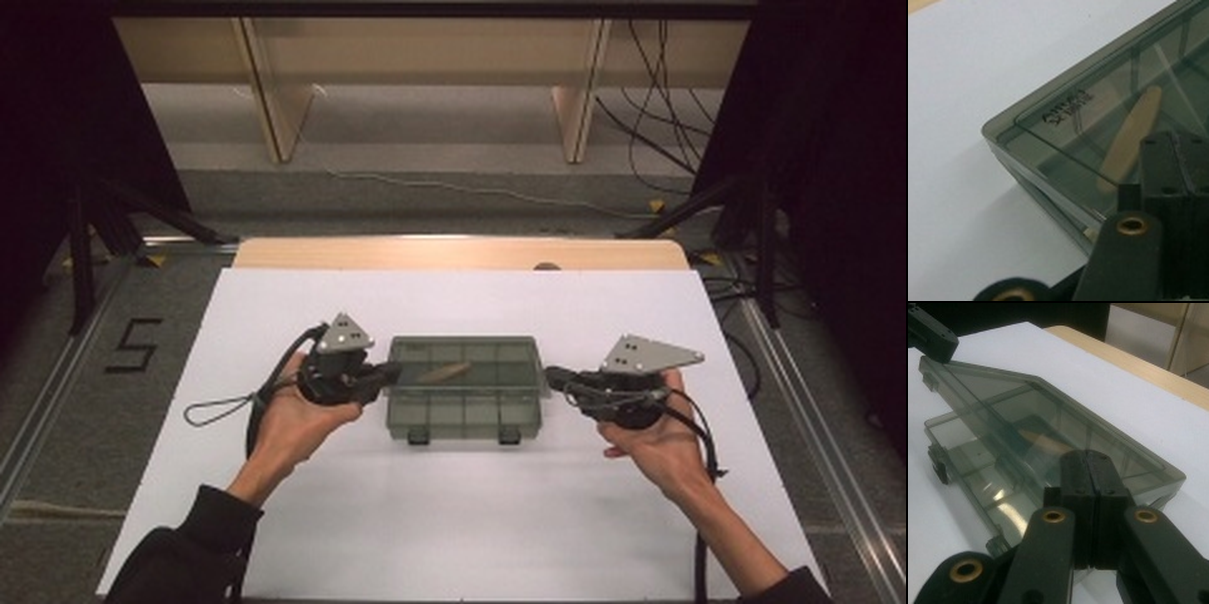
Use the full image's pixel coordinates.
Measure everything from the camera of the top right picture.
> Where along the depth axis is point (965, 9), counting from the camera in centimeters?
Maybe 32 centimetres.
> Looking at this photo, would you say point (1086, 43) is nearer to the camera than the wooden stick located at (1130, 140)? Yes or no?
No.
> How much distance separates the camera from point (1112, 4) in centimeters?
Looks like 31 centimetres.
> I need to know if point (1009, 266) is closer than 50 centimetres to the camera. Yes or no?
Yes.
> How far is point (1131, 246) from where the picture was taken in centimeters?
6 centimetres, roughly.
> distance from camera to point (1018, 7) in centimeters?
That's 32 centimetres.
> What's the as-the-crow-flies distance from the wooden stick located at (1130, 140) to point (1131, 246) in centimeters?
Somewhere around 16 centimetres.
